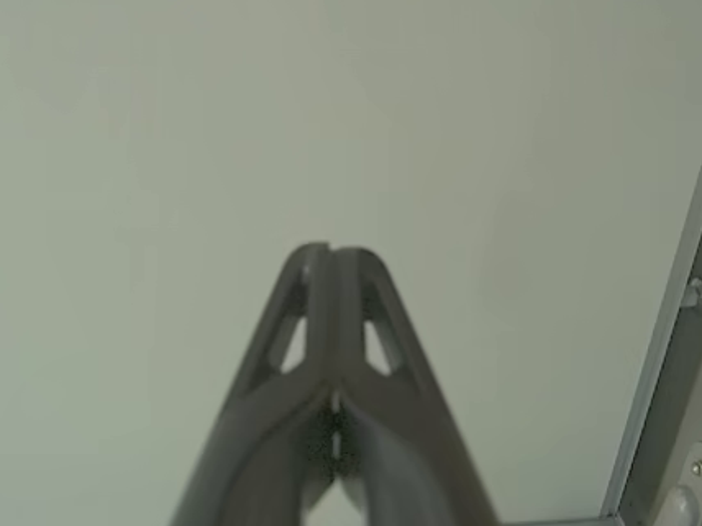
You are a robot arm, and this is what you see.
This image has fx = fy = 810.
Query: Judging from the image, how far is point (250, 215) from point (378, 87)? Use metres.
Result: 0.157 m.
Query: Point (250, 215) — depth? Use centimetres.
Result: 69.5 cm.
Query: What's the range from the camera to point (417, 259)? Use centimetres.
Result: 74.0 cm.
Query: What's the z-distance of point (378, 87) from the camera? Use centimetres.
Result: 64.6 cm.
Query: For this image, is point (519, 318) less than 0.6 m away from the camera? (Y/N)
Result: N.
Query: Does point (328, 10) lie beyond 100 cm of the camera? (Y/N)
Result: N.
